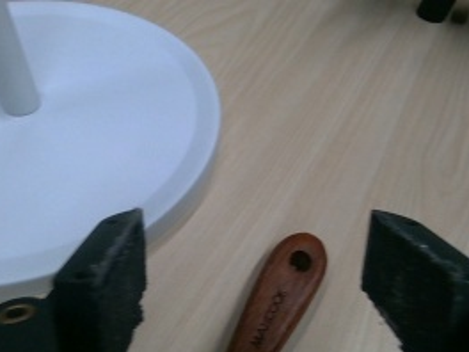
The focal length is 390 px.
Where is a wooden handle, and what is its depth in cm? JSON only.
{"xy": [269, 324], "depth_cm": 14.6}
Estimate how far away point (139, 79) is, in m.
0.222
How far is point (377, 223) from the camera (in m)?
0.097
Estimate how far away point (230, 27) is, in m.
0.279
